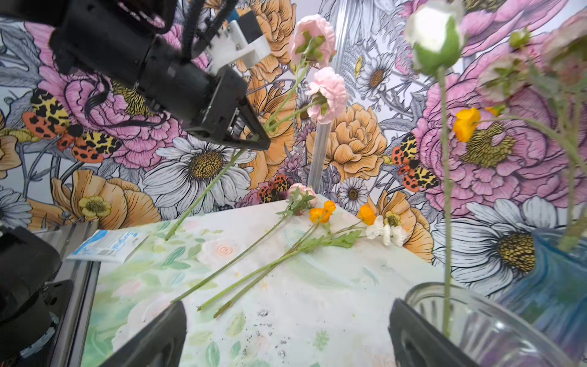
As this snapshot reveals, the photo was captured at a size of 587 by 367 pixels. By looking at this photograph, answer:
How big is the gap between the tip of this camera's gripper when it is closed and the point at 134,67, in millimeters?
218

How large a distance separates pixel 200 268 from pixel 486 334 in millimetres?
444

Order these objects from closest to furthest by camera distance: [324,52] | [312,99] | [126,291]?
[324,52] < [312,99] < [126,291]

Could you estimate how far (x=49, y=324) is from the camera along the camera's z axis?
0.280 metres

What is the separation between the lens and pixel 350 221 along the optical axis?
701 millimetres

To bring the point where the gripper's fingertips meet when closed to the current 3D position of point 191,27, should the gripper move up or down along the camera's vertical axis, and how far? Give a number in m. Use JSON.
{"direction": "up", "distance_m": 0.187}

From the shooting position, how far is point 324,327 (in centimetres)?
35.8

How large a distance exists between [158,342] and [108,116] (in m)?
0.591

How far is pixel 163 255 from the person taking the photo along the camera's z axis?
45.9 cm

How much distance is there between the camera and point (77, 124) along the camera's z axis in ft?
1.489

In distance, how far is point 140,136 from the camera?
20.59 inches

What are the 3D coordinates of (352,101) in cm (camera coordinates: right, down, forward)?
(22.9, -30.7, 72.4)

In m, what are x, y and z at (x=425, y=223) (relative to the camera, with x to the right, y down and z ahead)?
(0.384, 0.077, 0.574)

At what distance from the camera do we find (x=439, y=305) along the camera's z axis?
16.4cm

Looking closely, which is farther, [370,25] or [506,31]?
[370,25]

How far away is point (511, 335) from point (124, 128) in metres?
0.704

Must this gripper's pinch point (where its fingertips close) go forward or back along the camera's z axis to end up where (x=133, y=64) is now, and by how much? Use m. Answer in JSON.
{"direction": "forward", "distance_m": 0.082}

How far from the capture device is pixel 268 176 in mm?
786

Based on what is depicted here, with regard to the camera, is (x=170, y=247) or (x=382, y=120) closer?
(x=170, y=247)

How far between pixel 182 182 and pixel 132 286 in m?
0.307

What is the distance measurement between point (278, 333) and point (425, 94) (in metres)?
0.629

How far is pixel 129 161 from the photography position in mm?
530

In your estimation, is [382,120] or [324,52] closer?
[324,52]

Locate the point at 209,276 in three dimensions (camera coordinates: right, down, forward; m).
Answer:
(-0.159, 0.156, 0.416)

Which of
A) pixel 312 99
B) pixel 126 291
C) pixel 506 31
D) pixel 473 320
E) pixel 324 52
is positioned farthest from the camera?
pixel 506 31

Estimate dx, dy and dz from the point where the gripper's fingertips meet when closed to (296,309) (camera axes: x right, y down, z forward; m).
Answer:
(0.018, 0.150, 0.287)

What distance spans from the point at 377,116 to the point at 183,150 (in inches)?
23.65
